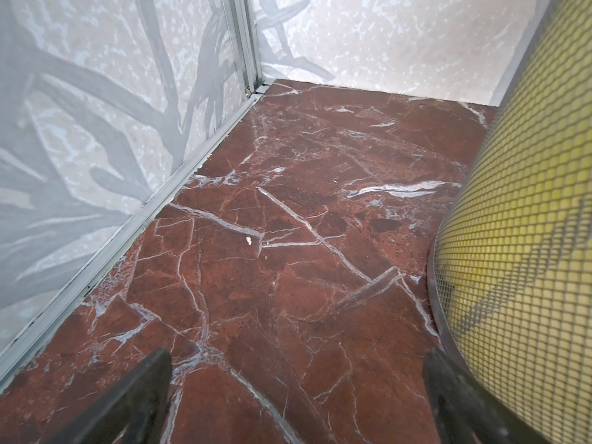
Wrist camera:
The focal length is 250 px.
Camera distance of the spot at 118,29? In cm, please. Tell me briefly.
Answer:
Seen from the camera, the spot at 118,29 lies at a depth of 24.8 cm.
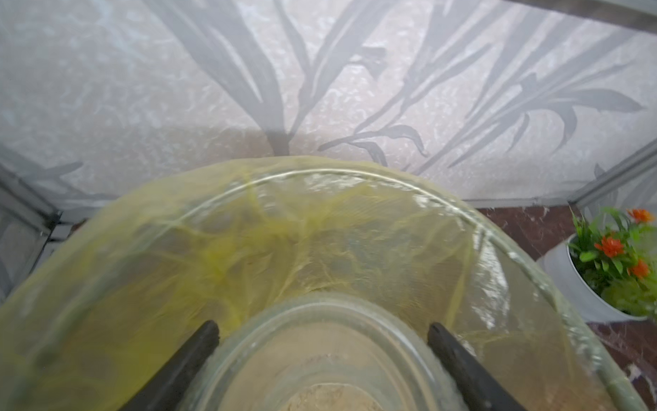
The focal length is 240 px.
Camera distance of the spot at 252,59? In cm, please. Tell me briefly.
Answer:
Seen from the camera, the spot at 252,59 lies at a depth of 27.5 cm.
